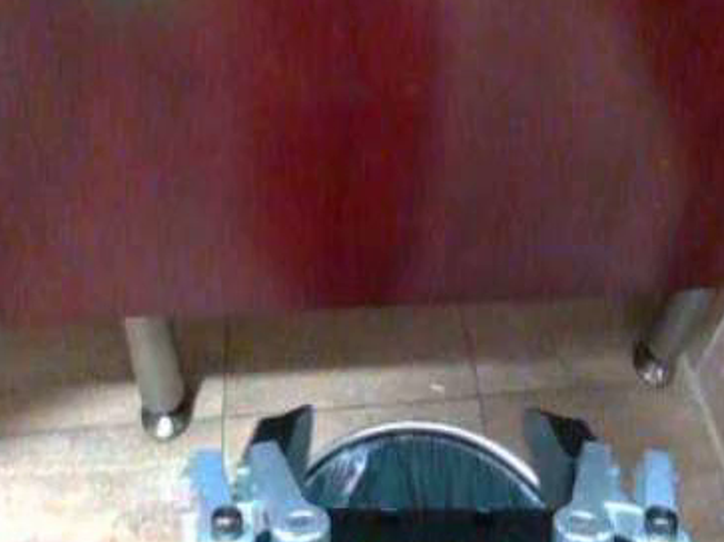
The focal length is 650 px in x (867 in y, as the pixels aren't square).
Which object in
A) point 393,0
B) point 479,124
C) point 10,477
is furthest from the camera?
point 10,477

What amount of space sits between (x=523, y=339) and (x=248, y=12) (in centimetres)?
53.6

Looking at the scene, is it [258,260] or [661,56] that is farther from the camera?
[258,260]

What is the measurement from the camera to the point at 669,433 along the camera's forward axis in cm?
77.0

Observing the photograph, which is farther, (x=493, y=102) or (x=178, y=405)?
(x=178, y=405)

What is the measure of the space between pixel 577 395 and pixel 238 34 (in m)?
0.558

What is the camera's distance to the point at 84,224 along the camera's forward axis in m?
0.493

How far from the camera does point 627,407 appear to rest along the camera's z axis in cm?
78.4

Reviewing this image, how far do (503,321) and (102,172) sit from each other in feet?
1.729

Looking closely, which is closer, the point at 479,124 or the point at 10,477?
the point at 479,124

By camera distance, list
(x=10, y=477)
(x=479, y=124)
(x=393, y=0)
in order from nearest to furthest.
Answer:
1. (x=393, y=0)
2. (x=479, y=124)
3. (x=10, y=477)

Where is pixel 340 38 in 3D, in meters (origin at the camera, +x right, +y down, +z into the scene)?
(-0.014, -0.115, 0.420)

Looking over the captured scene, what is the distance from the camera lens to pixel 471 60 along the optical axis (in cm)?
43.9

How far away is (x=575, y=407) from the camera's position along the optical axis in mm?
782

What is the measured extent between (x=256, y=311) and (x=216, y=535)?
456 millimetres

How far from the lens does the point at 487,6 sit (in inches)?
16.30

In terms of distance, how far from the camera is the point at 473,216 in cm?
52.8

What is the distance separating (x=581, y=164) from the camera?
0.504m

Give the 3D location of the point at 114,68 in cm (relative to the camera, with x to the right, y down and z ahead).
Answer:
(-15.9, -9.8, 41.7)

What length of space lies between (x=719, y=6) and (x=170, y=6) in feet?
1.201

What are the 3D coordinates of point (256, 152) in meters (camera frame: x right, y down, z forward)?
(-0.076, -0.065, 0.467)

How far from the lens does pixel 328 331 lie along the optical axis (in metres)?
0.811

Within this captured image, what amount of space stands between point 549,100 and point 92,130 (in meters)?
0.321
